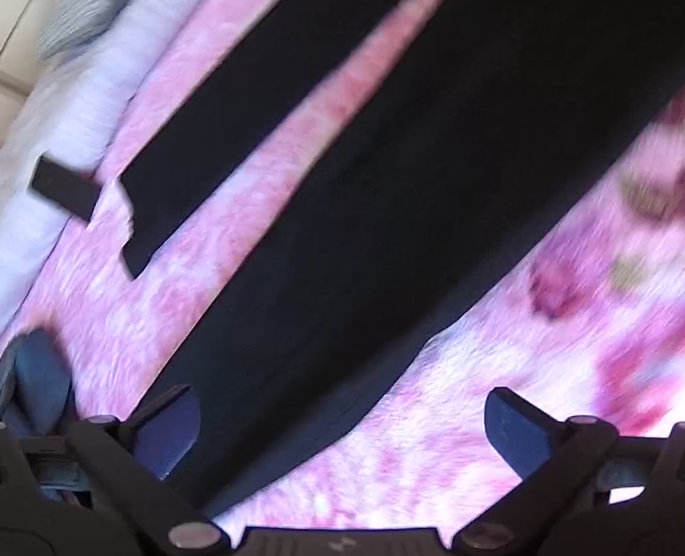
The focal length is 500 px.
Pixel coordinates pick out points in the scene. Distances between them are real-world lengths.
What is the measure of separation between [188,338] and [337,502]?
0.739ft

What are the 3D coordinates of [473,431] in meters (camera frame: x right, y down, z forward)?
(0.077, 0.091, 0.281)

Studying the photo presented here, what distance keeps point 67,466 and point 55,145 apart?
0.86 m

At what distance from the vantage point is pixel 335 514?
33.1cm

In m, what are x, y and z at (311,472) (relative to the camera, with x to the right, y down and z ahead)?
(-0.024, 0.144, 0.352)

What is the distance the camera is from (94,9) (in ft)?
2.41

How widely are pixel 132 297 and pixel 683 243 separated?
1.945 ft

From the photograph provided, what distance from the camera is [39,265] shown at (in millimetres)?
818

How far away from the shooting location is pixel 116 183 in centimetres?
73.6

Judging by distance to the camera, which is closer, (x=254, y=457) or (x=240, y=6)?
(x=254, y=457)

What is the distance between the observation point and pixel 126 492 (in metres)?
0.07

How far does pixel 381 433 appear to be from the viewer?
321 millimetres

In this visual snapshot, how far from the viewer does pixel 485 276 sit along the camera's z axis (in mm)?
290

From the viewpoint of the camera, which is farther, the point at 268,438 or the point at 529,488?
the point at 268,438

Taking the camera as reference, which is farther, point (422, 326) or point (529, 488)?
point (422, 326)

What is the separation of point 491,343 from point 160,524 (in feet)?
0.81

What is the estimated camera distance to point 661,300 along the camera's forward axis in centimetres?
22.5
